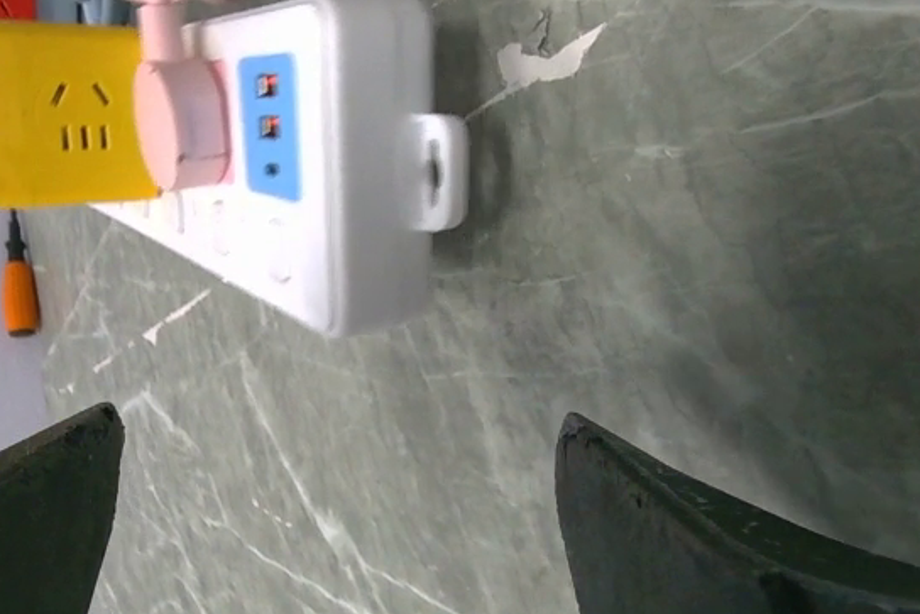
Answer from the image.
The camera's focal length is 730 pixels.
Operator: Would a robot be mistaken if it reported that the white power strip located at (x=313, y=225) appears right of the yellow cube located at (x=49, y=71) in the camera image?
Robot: no
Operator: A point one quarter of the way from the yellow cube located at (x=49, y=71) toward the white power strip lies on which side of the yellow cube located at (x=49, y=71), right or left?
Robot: right
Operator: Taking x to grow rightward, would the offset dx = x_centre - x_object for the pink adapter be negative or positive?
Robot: positive
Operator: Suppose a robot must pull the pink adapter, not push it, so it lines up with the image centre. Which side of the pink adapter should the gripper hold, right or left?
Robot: right
